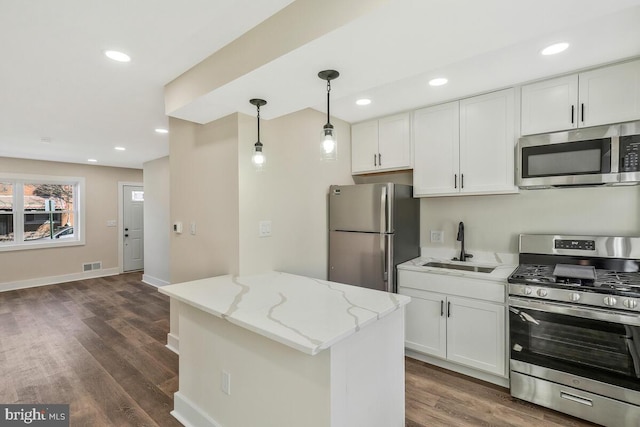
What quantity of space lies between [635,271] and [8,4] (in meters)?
4.04

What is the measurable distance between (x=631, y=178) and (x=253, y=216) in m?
2.62

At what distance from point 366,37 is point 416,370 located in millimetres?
2581

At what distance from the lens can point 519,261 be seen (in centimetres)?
267

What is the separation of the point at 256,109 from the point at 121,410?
2368 mm

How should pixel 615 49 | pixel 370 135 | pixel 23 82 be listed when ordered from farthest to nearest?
pixel 370 135 → pixel 23 82 → pixel 615 49

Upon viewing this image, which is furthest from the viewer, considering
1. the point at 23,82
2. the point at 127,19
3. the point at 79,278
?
the point at 79,278

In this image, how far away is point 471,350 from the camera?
2.46m

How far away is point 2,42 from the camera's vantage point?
1.75 meters

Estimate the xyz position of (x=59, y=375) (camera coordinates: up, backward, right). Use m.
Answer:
(-1.39, -2.64, -2.24)

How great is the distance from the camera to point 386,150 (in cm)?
313

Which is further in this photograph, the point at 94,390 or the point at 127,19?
the point at 94,390

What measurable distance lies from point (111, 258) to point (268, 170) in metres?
5.90

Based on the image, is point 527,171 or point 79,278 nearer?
point 527,171

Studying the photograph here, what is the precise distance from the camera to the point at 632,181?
6.62 ft

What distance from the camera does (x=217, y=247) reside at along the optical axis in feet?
8.30

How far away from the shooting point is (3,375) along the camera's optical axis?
263 centimetres

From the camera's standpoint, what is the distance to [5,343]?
3293 mm

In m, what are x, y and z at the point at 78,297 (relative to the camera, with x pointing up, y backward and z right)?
(-1.37, -5.00, -3.94)

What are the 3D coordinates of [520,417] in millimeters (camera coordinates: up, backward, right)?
(-1359, -2045, 1336)

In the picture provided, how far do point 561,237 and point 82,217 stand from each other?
25.2 ft

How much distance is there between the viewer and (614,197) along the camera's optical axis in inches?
91.4
